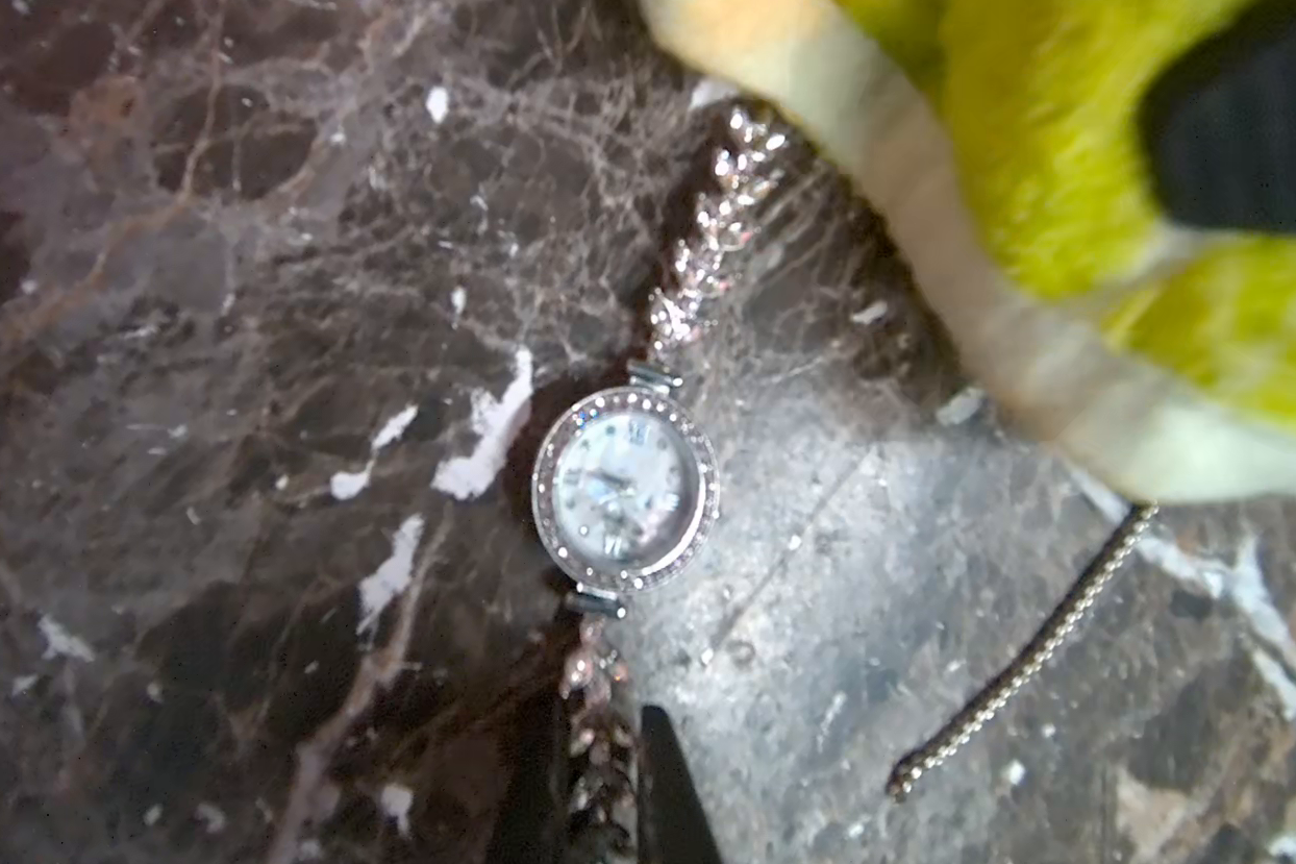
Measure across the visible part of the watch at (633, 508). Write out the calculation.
Real span ≈ 2.6 cm
Edges: (532, 489), (712, 524)
Span in pixels = √((712 − 532)² + (524 − 489)²) = 183 px
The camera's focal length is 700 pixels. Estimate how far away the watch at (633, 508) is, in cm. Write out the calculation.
Distance from the camera = focal length × real span ÷ span in pixels = 700 × 2.6 ÷ 183 = 9.9 cm
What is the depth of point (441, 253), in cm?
9.7
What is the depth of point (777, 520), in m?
0.106
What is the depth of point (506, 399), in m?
0.099
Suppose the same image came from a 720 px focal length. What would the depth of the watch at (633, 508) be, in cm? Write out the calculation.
Distance from the camera = focal length × real span ÷ span in pixels = 720 × 2.6 ÷ 183 = 10.2 cm
